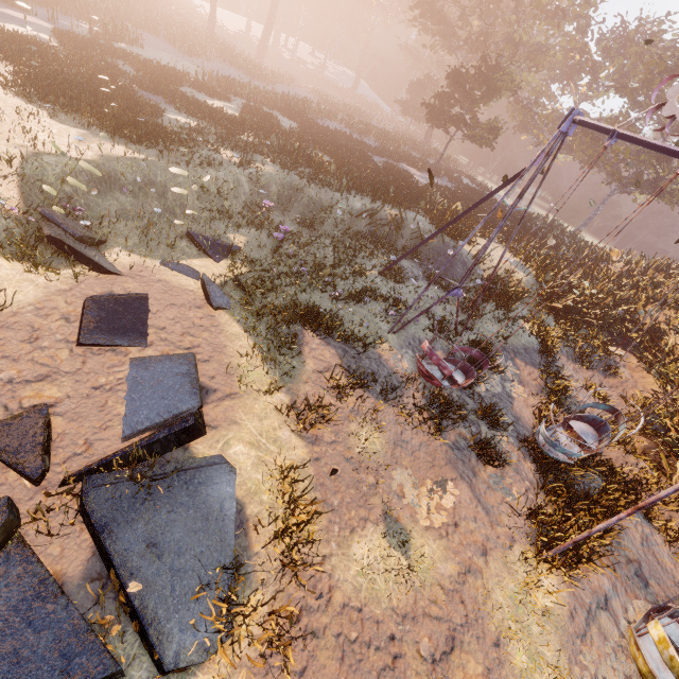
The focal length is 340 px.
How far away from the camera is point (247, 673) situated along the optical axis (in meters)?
3.67

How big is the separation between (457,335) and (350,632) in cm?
853

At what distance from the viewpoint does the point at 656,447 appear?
10.6 metres

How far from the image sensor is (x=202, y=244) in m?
9.55

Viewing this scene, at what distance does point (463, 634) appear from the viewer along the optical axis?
4.69 metres

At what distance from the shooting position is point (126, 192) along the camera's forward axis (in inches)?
380

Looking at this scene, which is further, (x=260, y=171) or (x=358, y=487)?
(x=260, y=171)

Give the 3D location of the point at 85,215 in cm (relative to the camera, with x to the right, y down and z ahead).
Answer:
(-640, -311, 855)

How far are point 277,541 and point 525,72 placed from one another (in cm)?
5243

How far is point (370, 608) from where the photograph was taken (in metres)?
4.54

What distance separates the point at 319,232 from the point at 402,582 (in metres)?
11.5

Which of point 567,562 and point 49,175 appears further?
point 49,175

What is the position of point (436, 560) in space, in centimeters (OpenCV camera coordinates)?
(155, 354, 543)

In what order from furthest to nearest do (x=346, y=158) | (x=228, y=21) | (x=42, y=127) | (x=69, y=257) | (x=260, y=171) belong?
(x=228, y=21), (x=346, y=158), (x=260, y=171), (x=42, y=127), (x=69, y=257)

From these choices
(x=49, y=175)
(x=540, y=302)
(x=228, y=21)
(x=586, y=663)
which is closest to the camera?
(x=586, y=663)

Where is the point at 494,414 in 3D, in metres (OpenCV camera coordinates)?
(3.99, 1.92, 8.72)

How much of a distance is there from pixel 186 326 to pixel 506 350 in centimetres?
1024

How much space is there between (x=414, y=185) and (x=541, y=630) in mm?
22593

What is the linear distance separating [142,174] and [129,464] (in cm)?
873

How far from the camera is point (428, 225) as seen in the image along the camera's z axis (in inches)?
638

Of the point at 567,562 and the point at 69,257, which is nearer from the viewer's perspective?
the point at 567,562

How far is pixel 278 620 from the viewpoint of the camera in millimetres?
4098

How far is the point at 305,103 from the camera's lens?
31922 millimetres
